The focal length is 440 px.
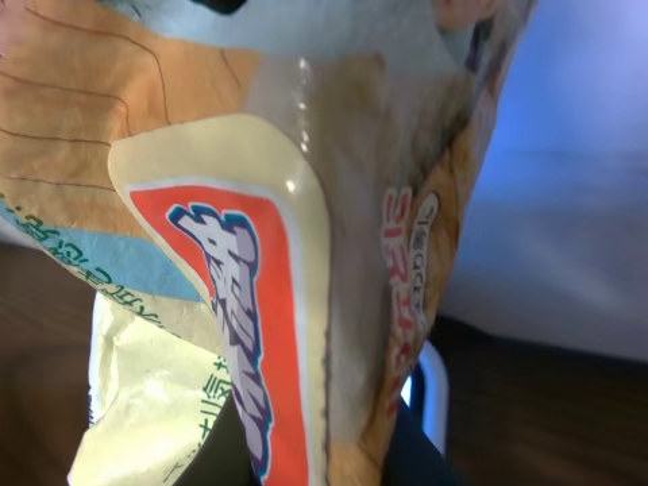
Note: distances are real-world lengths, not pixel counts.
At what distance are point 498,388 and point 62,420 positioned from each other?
0.909 ft

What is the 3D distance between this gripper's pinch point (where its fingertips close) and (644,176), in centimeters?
13.5

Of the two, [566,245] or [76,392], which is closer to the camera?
[566,245]

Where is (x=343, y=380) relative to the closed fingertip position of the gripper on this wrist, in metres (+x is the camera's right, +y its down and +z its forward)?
(0.008, -0.016, -0.036)

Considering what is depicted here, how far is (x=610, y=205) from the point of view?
163 millimetres

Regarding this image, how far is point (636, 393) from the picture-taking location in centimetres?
22.6

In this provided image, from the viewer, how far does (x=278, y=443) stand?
0.064 m

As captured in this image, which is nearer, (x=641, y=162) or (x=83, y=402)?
(x=641, y=162)

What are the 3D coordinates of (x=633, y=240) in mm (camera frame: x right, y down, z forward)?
(117, -1, 172)

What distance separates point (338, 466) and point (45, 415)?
317mm

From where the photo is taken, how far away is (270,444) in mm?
64

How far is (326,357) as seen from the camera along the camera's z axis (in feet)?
0.192

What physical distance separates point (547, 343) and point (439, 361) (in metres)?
0.061

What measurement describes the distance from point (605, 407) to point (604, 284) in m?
0.072

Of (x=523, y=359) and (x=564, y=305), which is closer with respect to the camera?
(x=564, y=305)

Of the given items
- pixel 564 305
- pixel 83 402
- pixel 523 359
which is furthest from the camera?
pixel 83 402

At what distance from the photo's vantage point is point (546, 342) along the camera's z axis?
0.246 metres

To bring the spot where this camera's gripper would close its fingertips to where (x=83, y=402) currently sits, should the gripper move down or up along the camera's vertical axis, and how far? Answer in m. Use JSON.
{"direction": "down", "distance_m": 0.075}

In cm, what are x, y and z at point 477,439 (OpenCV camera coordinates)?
(7.8, 10.1, 22.8)

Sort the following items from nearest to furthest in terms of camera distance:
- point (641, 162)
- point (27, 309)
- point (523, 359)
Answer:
1. point (641, 162)
2. point (523, 359)
3. point (27, 309)

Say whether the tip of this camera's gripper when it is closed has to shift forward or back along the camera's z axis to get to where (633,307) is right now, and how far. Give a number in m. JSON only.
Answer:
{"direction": "forward", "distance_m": 0.107}

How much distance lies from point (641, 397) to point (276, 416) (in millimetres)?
236

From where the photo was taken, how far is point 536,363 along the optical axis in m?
0.243

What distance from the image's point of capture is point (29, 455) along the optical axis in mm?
275

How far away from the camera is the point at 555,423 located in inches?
8.88

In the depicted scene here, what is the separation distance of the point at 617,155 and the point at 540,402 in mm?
141

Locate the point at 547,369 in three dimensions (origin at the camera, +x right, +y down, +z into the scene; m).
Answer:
(0.119, 0.068, 0.241)
